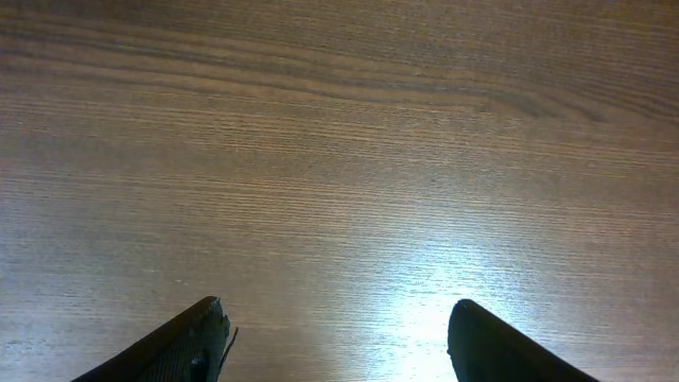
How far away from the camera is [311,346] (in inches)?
10.87

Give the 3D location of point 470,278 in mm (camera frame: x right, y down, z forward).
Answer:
(109, 72, 279)

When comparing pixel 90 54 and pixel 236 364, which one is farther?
pixel 236 364

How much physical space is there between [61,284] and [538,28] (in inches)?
15.60

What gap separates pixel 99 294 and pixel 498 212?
12.20 inches

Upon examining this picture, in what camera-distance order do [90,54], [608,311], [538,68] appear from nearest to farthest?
[90,54], [538,68], [608,311]

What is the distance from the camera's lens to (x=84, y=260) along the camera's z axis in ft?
0.812

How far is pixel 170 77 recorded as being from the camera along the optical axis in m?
0.232

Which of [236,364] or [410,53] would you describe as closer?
[410,53]

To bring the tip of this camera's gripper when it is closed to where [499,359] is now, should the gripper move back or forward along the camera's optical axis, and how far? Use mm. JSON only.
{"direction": "back", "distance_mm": 26}

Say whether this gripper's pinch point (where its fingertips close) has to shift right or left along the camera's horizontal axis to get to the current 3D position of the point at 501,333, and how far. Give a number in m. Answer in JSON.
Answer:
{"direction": "right", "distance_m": 0.034}

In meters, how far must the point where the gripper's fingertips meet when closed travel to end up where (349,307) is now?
0.188

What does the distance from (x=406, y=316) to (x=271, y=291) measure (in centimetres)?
11.1

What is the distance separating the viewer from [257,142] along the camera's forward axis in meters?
0.245

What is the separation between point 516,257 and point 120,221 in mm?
305

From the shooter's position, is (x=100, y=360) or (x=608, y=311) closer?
(x=100, y=360)

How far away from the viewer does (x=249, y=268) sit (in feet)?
0.853

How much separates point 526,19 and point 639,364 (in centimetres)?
31.9

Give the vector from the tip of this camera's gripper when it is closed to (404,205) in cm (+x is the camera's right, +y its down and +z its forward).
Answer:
(5.2, -2.3, 16.8)

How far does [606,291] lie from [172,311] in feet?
1.176

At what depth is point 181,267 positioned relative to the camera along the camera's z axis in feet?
0.837

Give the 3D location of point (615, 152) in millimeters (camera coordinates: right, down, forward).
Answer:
(223, -30, 272)

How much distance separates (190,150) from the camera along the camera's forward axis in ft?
0.792

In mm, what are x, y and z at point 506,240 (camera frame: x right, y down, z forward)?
(137, 41, 276)

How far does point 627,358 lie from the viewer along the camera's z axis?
1.008 ft

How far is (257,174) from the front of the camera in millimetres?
248

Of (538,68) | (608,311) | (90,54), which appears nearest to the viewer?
(90,54)
